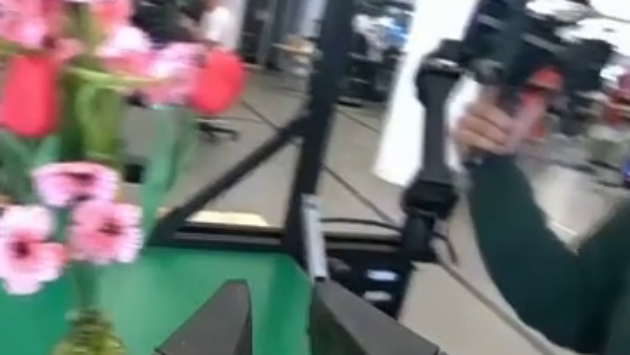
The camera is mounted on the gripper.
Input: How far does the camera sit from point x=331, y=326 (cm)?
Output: It's 8.7 cm away.
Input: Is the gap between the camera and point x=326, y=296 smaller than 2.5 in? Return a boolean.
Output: False
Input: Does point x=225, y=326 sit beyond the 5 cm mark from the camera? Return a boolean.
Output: True
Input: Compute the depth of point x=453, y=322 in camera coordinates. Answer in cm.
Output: Close to 279.6 cm.
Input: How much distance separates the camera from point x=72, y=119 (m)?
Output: 0.281 m.
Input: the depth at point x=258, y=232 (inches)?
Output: About 37.1 in.
